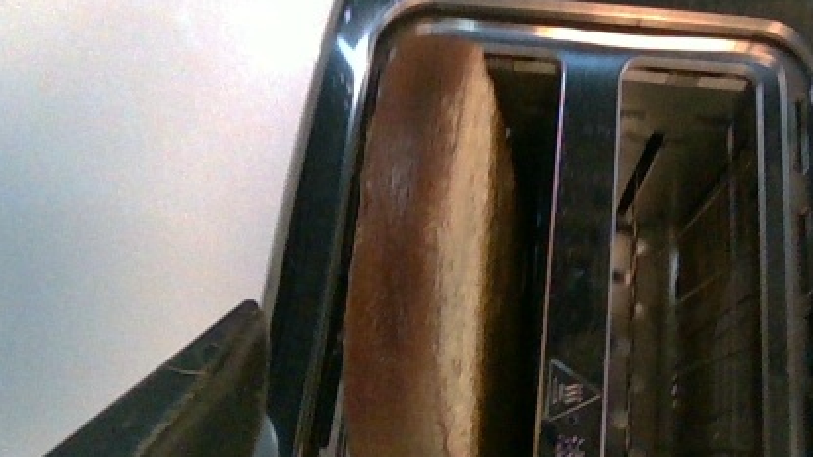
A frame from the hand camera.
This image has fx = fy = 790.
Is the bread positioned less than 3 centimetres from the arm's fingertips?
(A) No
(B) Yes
A
